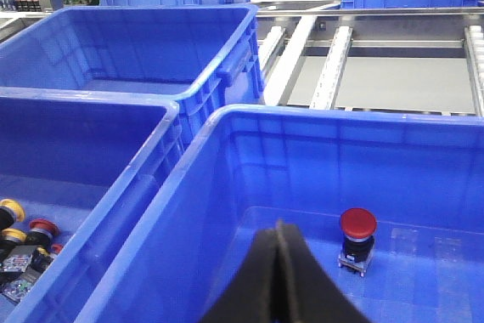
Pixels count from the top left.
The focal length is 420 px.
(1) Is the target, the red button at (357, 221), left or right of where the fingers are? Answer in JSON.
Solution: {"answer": "right"}
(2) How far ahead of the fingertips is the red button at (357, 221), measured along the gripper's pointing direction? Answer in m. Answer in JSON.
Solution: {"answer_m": 0.291}
